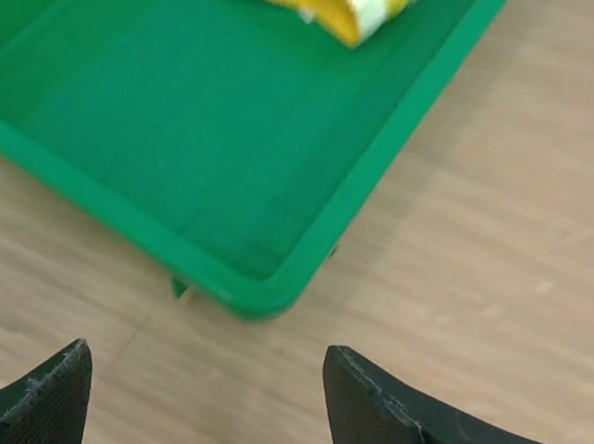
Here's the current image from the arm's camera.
<question>Would the gripper have to move left or right to meet the yellow towel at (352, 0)?</question>
<answer>right</answer>
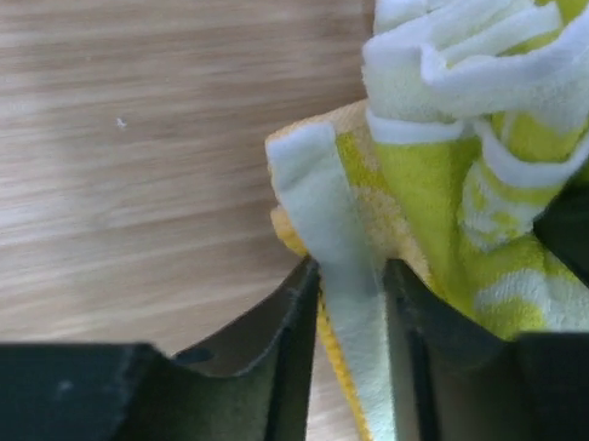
<question>Would the gripper have to move left or right to meet the yellow towel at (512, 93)?</question>
<answer>right</answer>
